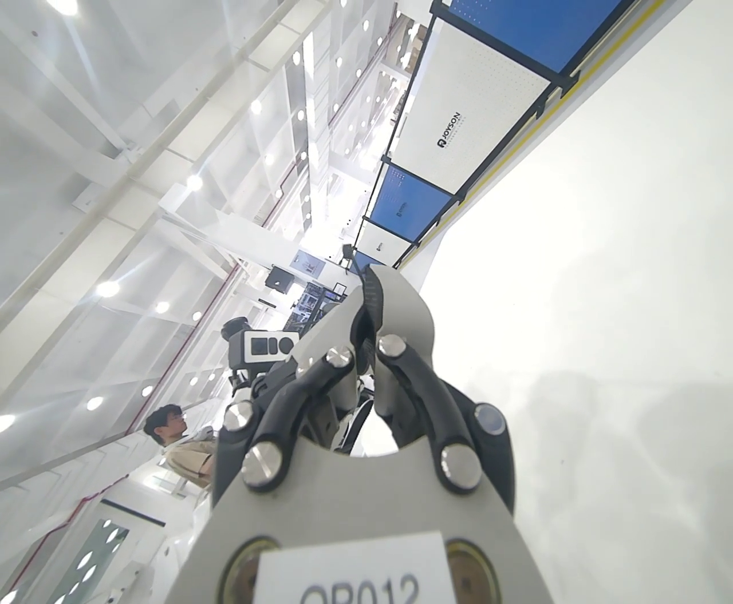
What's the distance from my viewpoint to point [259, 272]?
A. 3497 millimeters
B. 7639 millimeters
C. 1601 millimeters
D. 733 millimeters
B. 7639 millimeters
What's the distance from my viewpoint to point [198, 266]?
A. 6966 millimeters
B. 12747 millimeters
A. 6966 millimeters
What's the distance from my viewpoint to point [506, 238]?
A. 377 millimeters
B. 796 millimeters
A. 377 millimeters
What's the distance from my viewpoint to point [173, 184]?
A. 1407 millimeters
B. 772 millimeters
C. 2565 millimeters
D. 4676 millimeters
D. 4676 millimeters
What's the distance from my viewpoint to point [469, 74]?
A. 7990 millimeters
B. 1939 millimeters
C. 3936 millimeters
B. 1939 millimeters
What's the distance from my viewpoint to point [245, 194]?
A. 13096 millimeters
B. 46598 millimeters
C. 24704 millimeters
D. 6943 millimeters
D. 6943 millimeters
